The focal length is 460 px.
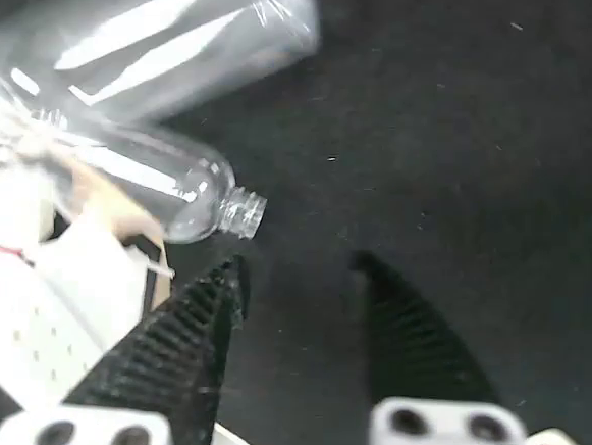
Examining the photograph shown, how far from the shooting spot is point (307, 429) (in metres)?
0.277

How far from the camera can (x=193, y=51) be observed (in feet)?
0.587

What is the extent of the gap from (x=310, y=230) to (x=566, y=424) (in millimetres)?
189

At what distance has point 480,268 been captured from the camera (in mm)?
220

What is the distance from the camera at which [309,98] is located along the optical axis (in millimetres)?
187

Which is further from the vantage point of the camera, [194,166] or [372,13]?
[194,166]

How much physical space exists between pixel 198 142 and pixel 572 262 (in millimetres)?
178

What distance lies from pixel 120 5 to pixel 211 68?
0.040 m

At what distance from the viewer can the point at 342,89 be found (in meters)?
0.184

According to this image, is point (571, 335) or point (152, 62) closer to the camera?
point (152, 62)

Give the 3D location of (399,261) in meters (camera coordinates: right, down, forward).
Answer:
(0.049, 0.019, 0.221)

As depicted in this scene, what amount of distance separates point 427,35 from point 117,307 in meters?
0.179

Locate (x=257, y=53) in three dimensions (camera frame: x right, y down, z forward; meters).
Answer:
(-0.015, -0.066, 0.179)

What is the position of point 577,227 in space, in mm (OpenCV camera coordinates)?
(124, 2, 208)

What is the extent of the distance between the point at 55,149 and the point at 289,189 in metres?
0.104

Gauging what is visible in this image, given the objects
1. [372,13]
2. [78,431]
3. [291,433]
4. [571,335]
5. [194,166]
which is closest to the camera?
[78,431]

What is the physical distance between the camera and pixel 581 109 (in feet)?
0.604

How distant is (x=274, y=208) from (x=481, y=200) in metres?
0.091

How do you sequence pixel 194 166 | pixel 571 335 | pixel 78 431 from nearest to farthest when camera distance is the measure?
pixel 78 431 → pixel 194 166 → pixel 571 335

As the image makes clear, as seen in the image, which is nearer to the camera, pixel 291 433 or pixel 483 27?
pixel 483 27

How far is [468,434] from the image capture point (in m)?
0.075

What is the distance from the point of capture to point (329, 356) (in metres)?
0.250

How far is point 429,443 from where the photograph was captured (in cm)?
7.3
